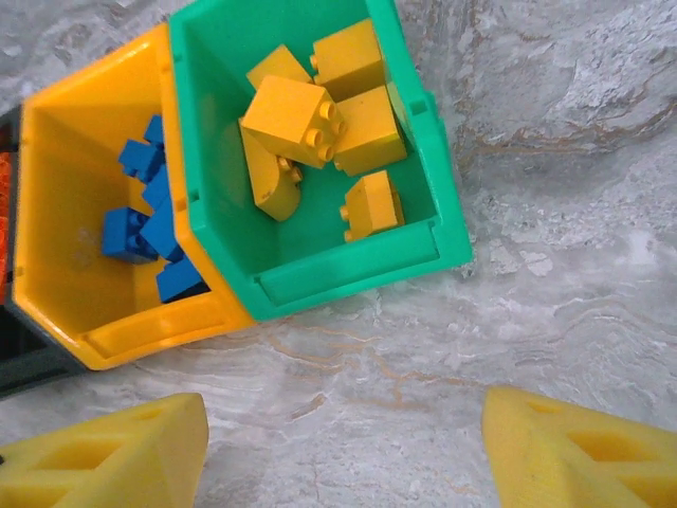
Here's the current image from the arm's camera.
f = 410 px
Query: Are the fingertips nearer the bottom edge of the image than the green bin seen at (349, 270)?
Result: Yes.
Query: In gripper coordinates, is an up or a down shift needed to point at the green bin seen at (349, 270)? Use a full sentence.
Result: For pointing at the green bin seen at (349, 270), the required vertical shift in the tool frame is down.
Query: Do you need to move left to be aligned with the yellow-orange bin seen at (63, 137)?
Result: yes
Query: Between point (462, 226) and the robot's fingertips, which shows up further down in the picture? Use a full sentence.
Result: In the picture, the robot's fingertips appear further down.
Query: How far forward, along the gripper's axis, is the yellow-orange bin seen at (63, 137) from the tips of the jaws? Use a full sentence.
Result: In the pointing direction, the distance still to close between the jaws and the yellow-orange bin seen at (63, 137) is 8.7 inches.
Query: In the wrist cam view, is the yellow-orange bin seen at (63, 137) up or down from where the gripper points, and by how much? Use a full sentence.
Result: The up/down offset of the yellow-orange bin seen at (63, 137) from the tool axis, in the gripper's own frame, is 1.0 inches up.
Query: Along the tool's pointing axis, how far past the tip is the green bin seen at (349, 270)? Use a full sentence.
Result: Along the tool axis, the green bin seen at (349, 270) sits beyond the tool tip by 4.5 inches.
